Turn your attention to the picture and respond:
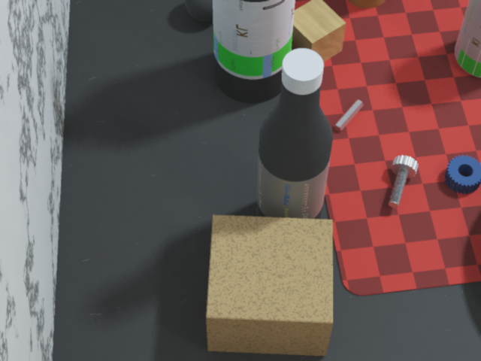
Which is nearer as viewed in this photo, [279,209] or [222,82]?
[279,209]

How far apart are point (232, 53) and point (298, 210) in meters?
0.176

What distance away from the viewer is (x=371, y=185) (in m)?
0.940

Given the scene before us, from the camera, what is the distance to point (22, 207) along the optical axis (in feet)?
2.432

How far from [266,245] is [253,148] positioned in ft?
0.529

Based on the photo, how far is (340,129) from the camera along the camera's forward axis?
96.8 cm

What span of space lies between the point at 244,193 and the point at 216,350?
0.526 feet

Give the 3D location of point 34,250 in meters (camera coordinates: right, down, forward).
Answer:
(-0.163, 0.056, 0.788)

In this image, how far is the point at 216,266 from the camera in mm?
816

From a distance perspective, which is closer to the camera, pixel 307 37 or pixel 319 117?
pixel 319 117

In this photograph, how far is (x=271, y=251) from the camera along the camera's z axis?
2.703ft

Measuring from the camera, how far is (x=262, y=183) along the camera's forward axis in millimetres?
841

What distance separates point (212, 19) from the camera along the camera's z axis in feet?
3.385

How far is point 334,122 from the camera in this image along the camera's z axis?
97.8 cm

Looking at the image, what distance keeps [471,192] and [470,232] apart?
0.042 m

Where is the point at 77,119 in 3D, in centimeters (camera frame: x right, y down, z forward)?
(-16.2, -6.1, 98.0)

